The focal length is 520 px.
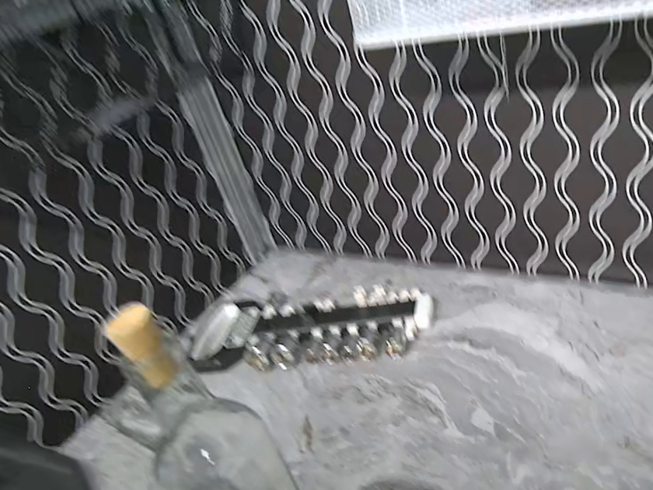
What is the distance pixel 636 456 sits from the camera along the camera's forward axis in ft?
1.308

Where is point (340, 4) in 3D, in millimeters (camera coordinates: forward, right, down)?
(675, 26, -268)

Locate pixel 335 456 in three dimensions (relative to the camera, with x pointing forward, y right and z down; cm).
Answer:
(51.2, 1.1, 19.9)

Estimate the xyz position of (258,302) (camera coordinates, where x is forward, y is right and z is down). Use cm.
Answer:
(79.7, -9.3, 8.2)

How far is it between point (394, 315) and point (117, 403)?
1.191 feet

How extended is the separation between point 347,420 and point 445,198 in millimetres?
321

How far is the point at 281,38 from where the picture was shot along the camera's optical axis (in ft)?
2.470

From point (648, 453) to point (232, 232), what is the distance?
0.723m

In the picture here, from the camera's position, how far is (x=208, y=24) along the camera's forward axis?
0.814m

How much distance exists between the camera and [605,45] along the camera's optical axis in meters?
0.516

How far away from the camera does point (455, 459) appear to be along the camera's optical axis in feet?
1.513

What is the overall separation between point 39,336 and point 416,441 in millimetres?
490

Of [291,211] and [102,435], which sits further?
[291,211]

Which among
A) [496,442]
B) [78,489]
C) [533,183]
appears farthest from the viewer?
[533,183]

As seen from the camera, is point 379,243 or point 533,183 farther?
point 379,243

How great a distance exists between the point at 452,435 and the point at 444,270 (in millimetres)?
282

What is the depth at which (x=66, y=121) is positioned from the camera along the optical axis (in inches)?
28.82

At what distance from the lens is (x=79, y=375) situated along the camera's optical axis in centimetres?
74.8

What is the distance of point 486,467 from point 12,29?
657 millimetres

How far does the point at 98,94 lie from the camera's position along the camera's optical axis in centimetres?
76.4

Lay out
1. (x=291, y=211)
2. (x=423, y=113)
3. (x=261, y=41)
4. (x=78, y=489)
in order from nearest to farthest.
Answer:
(x=78, y=489)
(x=423, y=113)
(x=261, y=41)
(x=291, y=211)

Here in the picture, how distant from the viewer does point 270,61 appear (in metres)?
0.783

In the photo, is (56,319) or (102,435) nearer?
(102,435)
